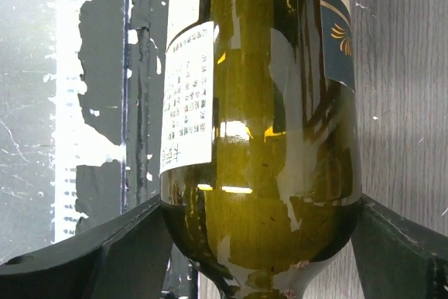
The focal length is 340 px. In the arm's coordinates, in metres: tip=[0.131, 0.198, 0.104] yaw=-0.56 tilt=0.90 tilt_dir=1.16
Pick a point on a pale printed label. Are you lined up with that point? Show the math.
Pale printed label: at (186, 150)
Where the gripper would land if lowered straight down: (260, 199)
Error right in the image ≈ -0.013 m
Error up in the image ≈ 0.020 m
Image right, in the arm's axes = (cos(yaw), sin(yaw)) = (cos(-0.56), sin(-0.56)) = (0.847, -0.531)
Image up, in the arm's axes = (-sin(yaw), cos(yaw)) = (0.531, 0.847)
Move = error right * image right + error up * image up = -0.013 * (0.847, -0.531) + 0.020 * (0.531, 0.847) = (0.000, 0.024) m
New position = tip + move = (0.131, 0.198) + (0.000, 0.024) = (0.131, 0.222) m
Distance to move = sqrt(0.000^2 + 0.024^2) = 0.024 m
Lined up (within 0.02 m)? 0.024 >= 0.02, so no
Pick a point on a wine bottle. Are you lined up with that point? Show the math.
Wine bottle: at (261, 156)
Where the gripper would land if lowered straight down: (260, 199)
Error right in the image ≈ 0.011 m
Error up in the image ≈ 0.018 m
Image right, in the arm's axes = (cos(yaw), sin(yaw)) = (cos(-0.56), sin(-0.56)) = (0.847, -0.531)
Image up, in the arm's axes = (-sin(yaw), cos(yaw)) = (0.531, 0.847)
Move = error right * image right + error up * image up = 0.011 * (0.847, -0.531) + 0.018 * (0.531, 0.847) = (0.019, 0.009) m
New position = tip + move = (0.131, 0.198) + (0.019, 0.009) = (0.150, 0.207) m
Distance to move = sqrt(0.019^2 + 0.009^2) = 0.021 m
Lined up (within 0.02 m)? 0.021 >= 0.02, so no
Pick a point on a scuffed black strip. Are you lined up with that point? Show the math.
Scuffed black strip: at (99, 185)
Where the gripper would land if lowered straight down: (260, 199)
Error right in the image ≈ -0.157 m
Error up in the image ≈ -0.002 m
Image right, in the arm's axes = (cos(yaw), sin(yaw)) = (cos(-0.56), sin(-0.56)) = (0.847, -0.531)
Image up, in the arm's axes = (-sin(yaw), cos(yaw)) = (0.531, 0.847)
Move = error right * image right + error up * image up = -0.157 * (0.847, -0.531) + (-0.002) * (0.531, 0.847) = (-0.134, 0.082) m
New position = tip + move = (0.131, 0.198) + (-0.134, 0.082) = (-0.003, 0.280) m
Distance to move = sqrt((-0.134)^2 + 0.082^2) = 0.157 m
Lined up (within 0.02 m)? 0.157 >= 0.02, so no
